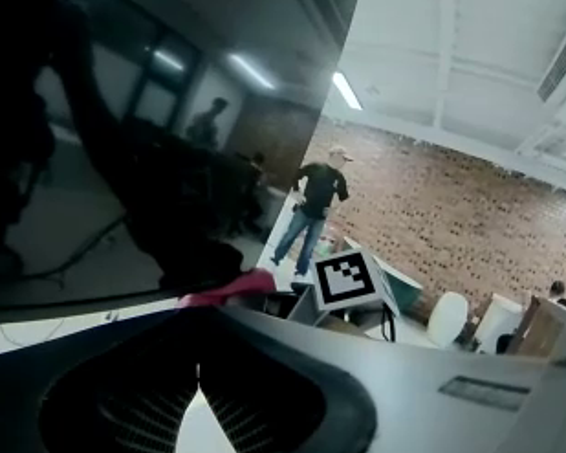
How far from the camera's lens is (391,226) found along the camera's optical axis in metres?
4.454

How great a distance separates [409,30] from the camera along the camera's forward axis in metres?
2.304

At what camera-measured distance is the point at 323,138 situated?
488.1 cm

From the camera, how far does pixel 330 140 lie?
15.873 feet

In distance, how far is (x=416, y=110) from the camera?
4181 mm

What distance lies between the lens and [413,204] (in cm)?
434.8

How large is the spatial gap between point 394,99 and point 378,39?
5.404ft

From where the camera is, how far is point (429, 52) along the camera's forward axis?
257.0cm

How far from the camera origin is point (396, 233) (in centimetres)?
442.0

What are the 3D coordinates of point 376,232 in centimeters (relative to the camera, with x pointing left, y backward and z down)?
(-144.7, -453.1, 10.8)

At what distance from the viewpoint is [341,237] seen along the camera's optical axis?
15.162 feet

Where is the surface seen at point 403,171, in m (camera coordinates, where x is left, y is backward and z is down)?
(-1.912, -4.407, -0.786)

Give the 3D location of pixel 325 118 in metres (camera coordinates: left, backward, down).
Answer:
(-0.824, -4.881, -1.887)
